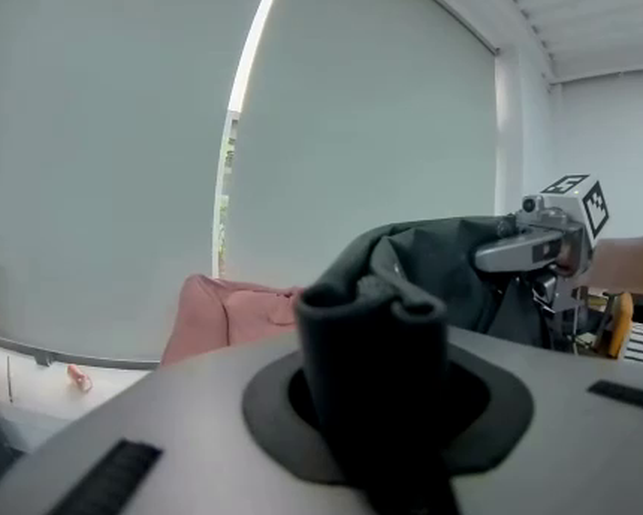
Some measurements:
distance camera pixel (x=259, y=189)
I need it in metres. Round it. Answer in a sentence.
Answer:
The camera sees pixel (x=259, y=189) at a depth of 0.77 m.
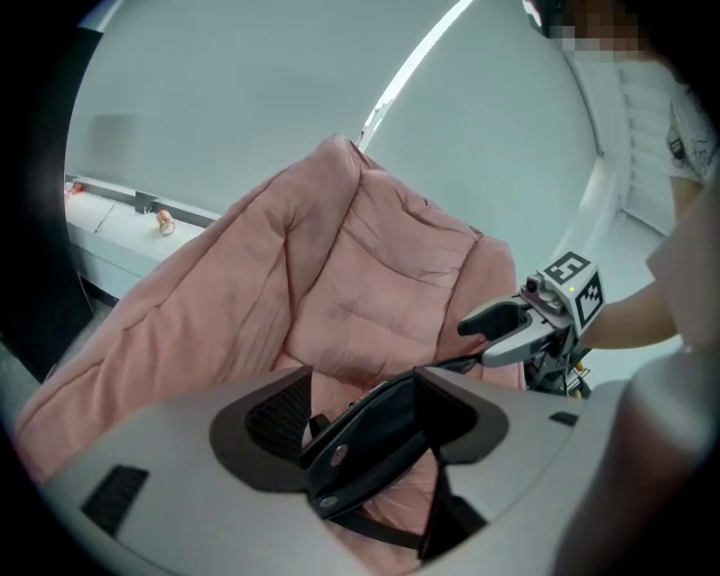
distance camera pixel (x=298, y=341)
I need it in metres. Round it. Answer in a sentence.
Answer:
The camera sees pixel (x=298, y=341) at a depth of 0.32 m.
